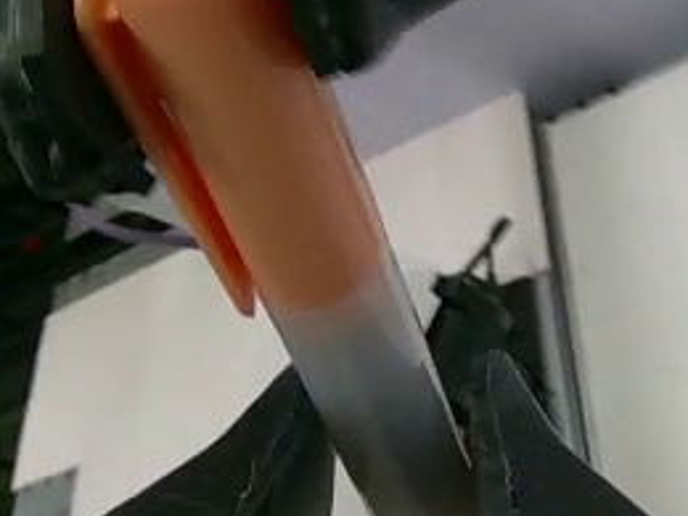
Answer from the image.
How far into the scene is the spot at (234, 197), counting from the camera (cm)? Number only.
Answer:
10.3
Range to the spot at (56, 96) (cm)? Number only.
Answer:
9.7
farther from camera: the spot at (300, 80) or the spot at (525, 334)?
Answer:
spot at (525, 334)
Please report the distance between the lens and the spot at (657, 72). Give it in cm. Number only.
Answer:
83.7
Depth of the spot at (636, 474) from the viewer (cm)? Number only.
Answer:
66.6
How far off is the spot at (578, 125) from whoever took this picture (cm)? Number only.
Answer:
86.0
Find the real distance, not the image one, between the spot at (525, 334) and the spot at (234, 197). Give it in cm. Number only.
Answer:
67.4
